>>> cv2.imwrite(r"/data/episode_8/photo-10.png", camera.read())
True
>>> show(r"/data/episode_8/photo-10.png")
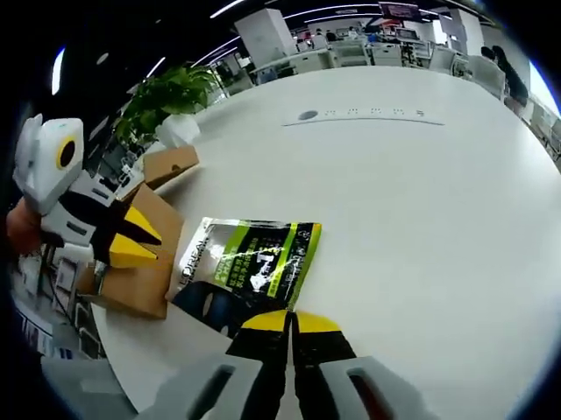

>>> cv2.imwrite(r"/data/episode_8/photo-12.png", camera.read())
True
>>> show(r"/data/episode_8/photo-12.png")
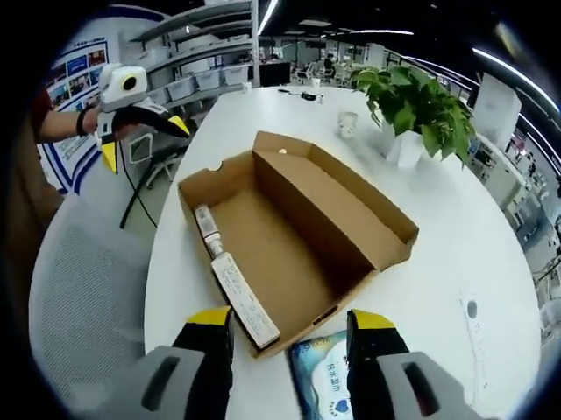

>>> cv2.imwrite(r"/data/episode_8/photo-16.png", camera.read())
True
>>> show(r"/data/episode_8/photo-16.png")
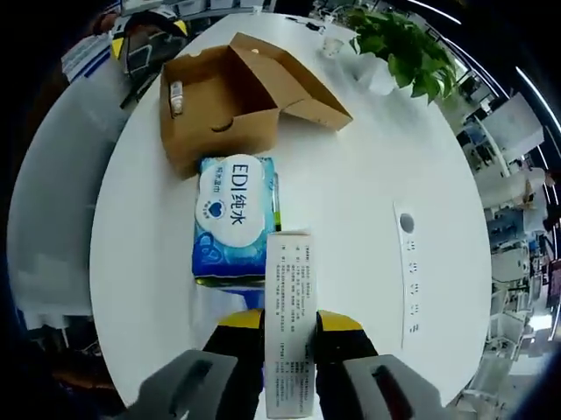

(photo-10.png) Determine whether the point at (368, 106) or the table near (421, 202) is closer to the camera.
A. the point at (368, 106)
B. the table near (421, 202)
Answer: B. the table near (421, 202)
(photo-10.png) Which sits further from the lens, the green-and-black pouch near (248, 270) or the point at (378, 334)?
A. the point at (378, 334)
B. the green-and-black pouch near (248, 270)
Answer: B. the green-and-black pouch near (248, 270)
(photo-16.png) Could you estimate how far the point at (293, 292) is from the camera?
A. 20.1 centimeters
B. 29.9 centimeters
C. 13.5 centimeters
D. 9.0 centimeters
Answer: D. 9.0 centimeters
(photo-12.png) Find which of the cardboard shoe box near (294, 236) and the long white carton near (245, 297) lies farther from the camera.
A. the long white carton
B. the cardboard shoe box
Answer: B. the cardboard shoe box
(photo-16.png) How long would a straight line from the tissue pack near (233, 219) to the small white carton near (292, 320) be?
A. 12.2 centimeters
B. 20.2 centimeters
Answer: A. 12.2 centimeters
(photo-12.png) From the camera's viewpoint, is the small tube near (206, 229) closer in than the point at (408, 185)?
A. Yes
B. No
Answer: A. Yes
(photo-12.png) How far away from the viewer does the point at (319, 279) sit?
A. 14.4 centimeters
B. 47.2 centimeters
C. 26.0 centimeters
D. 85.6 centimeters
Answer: C. 26.0 centimeters
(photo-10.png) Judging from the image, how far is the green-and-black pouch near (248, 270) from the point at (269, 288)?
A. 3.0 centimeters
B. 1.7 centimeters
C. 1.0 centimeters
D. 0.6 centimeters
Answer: A. 3.0 centimeters
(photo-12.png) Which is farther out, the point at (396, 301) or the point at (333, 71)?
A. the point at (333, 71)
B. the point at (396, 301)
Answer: A. the point at (333, 71)
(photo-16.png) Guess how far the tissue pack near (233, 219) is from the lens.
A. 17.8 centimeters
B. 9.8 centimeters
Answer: A. 17.8 centimeters
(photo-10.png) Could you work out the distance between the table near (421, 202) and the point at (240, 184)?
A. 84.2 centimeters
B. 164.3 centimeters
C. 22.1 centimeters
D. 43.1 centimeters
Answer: C. 22.1 centimeters
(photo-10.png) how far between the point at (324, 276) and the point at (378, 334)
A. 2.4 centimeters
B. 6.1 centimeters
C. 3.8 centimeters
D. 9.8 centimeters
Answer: B. 6.1 centimeters
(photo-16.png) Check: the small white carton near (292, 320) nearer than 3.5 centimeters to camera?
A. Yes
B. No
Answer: B. No
